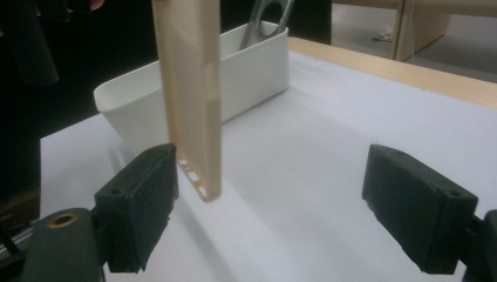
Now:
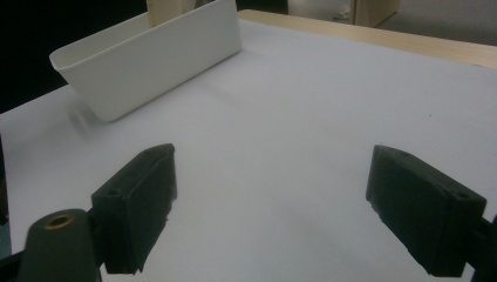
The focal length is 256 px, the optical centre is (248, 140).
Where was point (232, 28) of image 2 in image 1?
[282, 67]
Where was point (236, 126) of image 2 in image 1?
[286, 188]
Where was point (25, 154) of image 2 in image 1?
[61, 190]
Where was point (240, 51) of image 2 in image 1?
[287, 89]
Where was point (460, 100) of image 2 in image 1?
out of view
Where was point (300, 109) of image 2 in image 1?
[363, 175]
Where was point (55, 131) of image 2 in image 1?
[92, 165]
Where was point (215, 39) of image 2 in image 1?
[263, 78]
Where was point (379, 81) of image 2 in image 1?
[461, 147]
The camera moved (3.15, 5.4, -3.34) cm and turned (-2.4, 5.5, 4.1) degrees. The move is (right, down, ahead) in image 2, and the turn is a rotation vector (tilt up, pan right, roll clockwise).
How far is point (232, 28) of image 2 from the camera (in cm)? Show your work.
In image 1: (282, 67)
Lens distortion: small
With the camera's turn undone = (282, 67) rotated by (2.4, -5.5, -4.1) degrees = (252, 54)
Shift in y = 54 - 28 = 26 px
Pixels from centre = 54 - 140 = -86 px
Depth = (focal length · move down - pixels from centre · move ahead) / shift = (256 · 5.4 - (-86) · (-3.34)) / 26 = (1382.4 - 287.24) / 26 = 1095.16 / 26 = 42.1 cm
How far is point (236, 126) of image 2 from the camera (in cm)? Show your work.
In image 1: (286, 188)
Lens distortion: small
With the camera's turn undone = (286, 188) rotated by (2.4, -5.5, -4.1) degrees = (264, 175)
Shift in y = 175 - 126 = 49 px
Pixels from centre = 175 - 140 = 35 px
Depth = (focal length · move down - pixels from centre · move ahead) / shift = (256 · 5.4 - 35 · (-3.34)) / 49 = (1382.4 - (-116.9)) / 49 = 1499.3 / 49 = 30.6 cm
